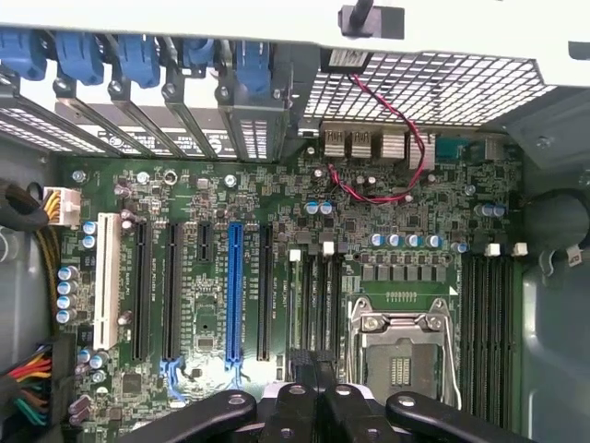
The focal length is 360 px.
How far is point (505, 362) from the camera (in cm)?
25.8
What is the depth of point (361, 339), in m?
0.248
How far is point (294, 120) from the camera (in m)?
0.220
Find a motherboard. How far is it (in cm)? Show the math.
Position in the image: (246, 265)
Edges: (69, 301), (463, 273)
Size in pixels = √((463 − 69)² + (301 − 273)²) = 395 px
Real size ≈ 27.1 cm
Depth = focal length × real size ÷ size in pixels = 360 × 27.1 ÷ 395 = 24.7 cm
